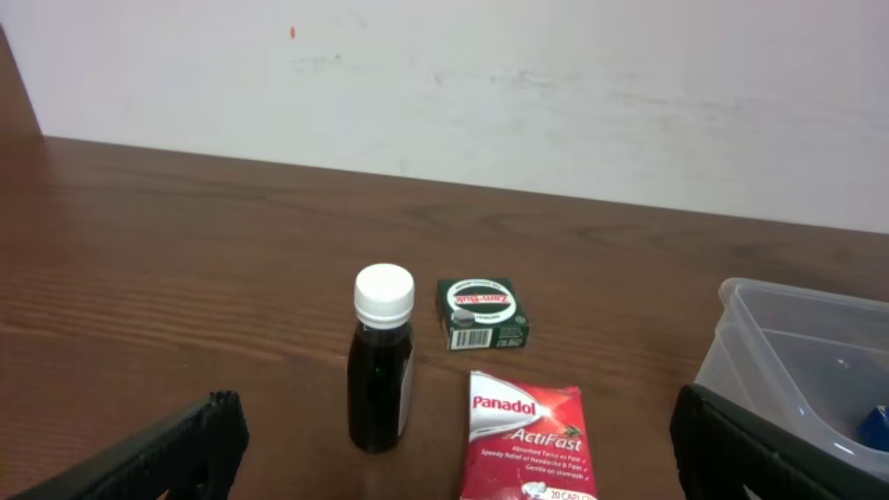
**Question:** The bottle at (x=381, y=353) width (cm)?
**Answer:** About 3.3 centimetres

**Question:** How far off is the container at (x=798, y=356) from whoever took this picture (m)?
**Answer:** About 0.313 metres

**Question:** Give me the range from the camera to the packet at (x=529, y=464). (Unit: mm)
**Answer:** About 234 millimetres

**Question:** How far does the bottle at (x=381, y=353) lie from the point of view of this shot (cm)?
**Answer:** About 22.9 centimetres

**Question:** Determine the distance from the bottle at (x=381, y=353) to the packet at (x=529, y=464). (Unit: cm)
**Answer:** About 9.7 centimetres

